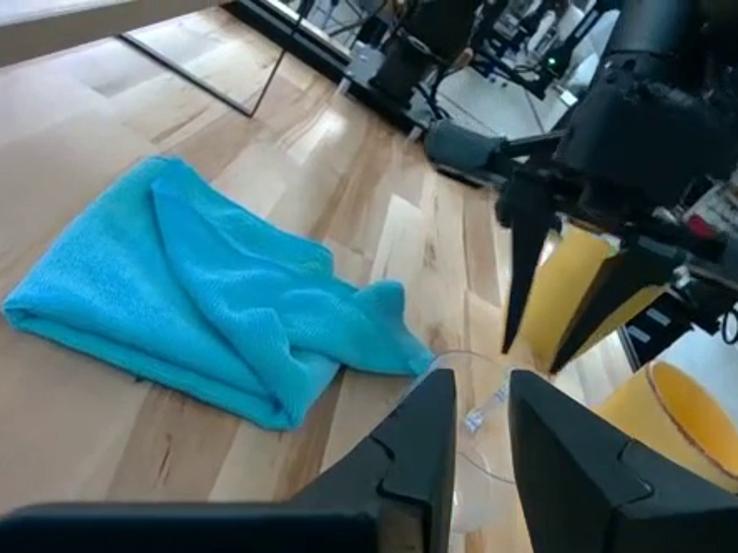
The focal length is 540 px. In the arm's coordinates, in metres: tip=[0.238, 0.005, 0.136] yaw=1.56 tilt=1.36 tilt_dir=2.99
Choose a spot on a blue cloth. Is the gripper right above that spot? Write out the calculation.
Blue cloth: pixel (205, 324)
Where the gripper would land: below the image
Error right in the image ≈ -0.061 m
Error up in the image ≈ 0.132 m
Image right, in the arm's axes = (cos(yaw), sin(yaw)) = (cos(1.56), sin(1.56)) = (0.011, 1.000)
Image up, in the arm's axes = (-sin(yaw), cos(yaw)) = (-1.000, 0.011)
Move = error right · image right + error up · image up = -0.061 · (0.011, 1.000) + 0.132 · (-1.000, 0.011) = (-0.133, -0.060) m
Goal = tip + move = (0.238, 0.005) + (-0.133, -0.060) = (0.105, -0.055) m
Length of the move = √((-0.133)² + (-0.060)²) = 0.146 m
Lined up (within 0.02 m)? 0.146 ≥ 0.02, so no
